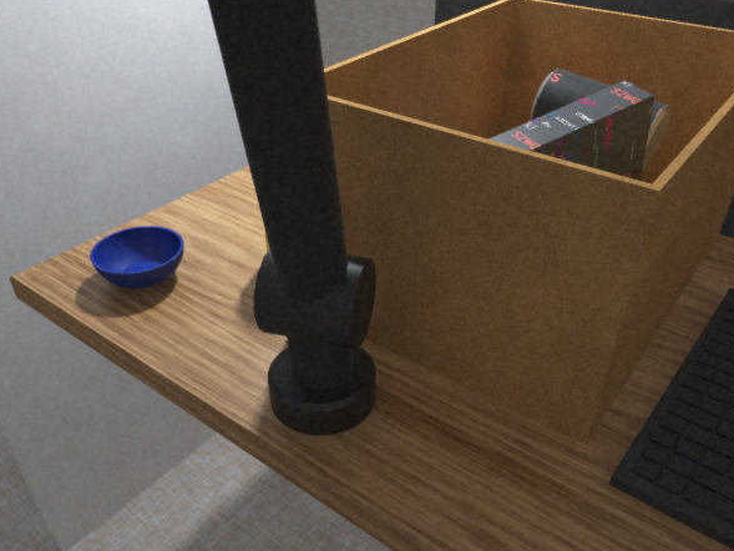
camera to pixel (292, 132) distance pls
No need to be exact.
36 cm
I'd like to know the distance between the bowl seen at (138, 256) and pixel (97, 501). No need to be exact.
73 cm
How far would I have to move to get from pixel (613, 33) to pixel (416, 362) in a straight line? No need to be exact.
44 cm
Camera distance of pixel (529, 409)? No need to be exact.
53 cm
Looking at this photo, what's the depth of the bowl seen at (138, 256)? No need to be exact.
72 cm
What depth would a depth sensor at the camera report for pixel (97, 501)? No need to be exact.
124 cm
